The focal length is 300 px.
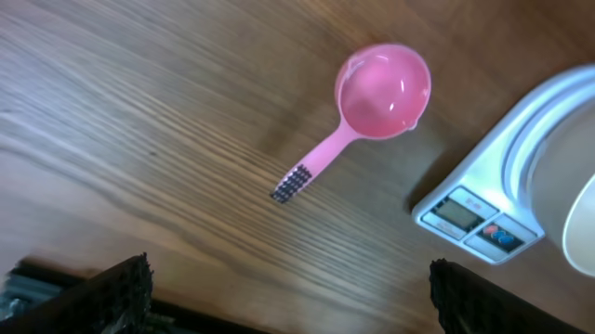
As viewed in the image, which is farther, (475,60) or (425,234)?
(425,234)

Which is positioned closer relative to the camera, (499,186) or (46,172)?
(46,172)

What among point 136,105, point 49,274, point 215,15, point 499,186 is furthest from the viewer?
point 49,274

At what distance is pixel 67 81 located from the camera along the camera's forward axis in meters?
0.23

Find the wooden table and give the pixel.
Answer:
[139,139]

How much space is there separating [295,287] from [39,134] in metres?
0.30

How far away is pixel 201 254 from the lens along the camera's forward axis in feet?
1.08

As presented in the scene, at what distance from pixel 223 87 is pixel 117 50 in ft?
0.27

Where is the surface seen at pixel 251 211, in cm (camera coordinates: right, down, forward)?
(-4.8, 4.4, 31.0)

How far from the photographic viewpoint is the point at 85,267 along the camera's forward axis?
323 mm

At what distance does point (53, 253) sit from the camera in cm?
31.0

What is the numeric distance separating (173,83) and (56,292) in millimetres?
265

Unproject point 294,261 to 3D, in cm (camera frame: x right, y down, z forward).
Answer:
(-0.5, 10.8, 34.9)

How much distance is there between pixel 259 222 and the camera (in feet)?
1.04

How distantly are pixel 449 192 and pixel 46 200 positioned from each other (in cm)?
38.8

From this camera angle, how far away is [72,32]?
0.714 feet

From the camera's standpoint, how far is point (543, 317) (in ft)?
0.20

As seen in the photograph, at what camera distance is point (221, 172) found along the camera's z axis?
0.28 meters
